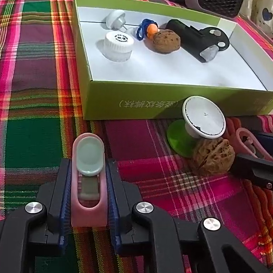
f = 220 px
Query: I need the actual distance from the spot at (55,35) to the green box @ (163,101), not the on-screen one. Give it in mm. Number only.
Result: 137
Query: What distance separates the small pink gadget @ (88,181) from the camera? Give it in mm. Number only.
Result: 107
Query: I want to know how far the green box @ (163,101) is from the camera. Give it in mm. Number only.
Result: 148
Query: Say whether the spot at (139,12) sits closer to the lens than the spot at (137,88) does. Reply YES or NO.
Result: NO
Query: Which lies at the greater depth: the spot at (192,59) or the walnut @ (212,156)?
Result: spot at (192,59)
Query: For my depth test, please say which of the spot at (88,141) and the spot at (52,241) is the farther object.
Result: spot at (88,141)
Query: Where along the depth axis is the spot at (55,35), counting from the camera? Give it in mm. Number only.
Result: 197
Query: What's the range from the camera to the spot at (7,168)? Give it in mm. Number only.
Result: 114
